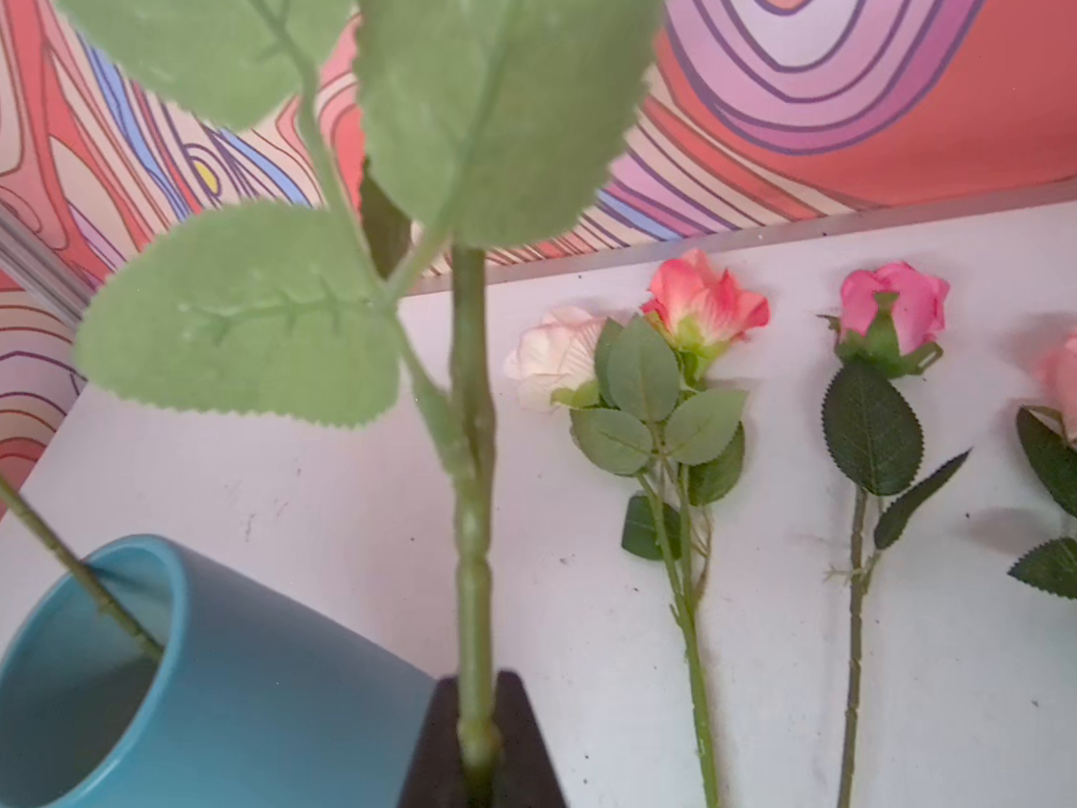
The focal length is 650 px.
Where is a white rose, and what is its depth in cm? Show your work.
Location: (553, 359)
Edges: (518, 381), (604, 322)
Size in pixels = sqrt((604 - 518)^2 + (381 - 322)^2) = 104 px
Real size ≈ 6.6 cm
Distance = focal length * real size / size in pixels = 650 * 6.6 / 104 = 41.2 cm
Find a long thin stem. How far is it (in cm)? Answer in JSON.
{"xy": [862, 576], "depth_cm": 30.2}
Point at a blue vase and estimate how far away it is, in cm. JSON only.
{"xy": [214, 768], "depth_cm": 17.0}
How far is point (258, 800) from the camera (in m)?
0.181
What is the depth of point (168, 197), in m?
0.617
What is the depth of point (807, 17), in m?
0.384
